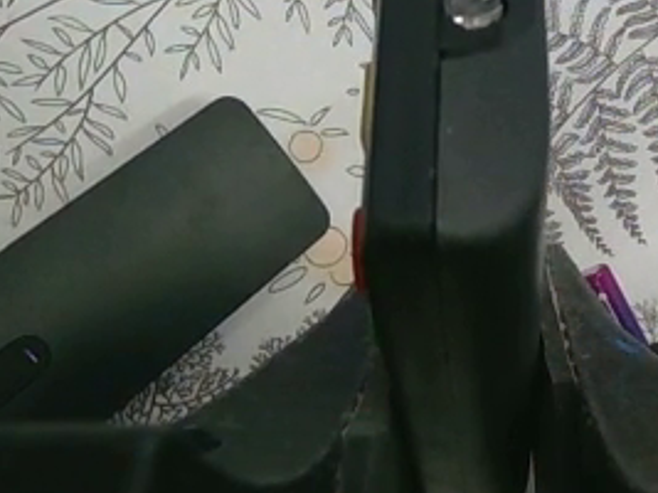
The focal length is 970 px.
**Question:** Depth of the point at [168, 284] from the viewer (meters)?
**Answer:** 0.204 m

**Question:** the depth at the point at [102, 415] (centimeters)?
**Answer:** 19.8 cm

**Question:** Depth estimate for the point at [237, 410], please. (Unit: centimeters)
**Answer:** 8.6 cm

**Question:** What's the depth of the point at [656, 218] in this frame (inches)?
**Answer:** 10.5 in

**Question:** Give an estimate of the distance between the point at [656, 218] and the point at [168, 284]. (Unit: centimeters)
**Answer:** 14.1 cm

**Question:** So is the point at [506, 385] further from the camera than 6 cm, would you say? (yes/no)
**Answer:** yes

